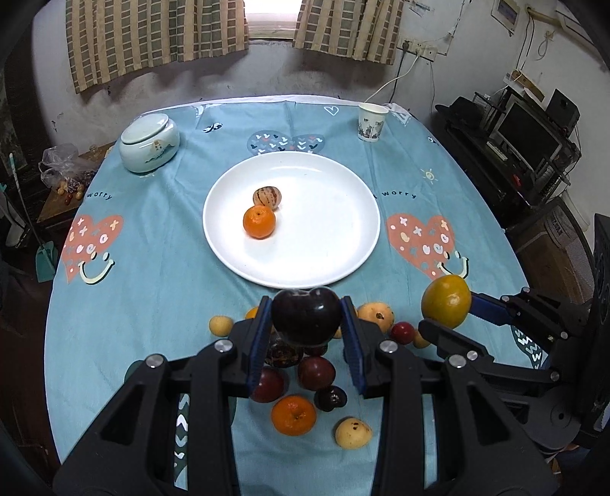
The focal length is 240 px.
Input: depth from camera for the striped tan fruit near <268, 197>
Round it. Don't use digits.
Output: Thirty-two centimetres
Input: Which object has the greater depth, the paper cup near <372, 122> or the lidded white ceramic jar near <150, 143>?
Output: The paper cup
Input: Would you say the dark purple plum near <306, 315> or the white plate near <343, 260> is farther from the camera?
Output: The white plate
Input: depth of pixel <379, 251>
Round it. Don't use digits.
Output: Thirty-four centimetres
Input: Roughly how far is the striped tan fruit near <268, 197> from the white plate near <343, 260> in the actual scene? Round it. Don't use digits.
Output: Fourteen centimetres
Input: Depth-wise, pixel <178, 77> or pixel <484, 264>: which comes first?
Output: Pixel <484, 264>
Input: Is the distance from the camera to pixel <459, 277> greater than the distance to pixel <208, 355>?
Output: Yes
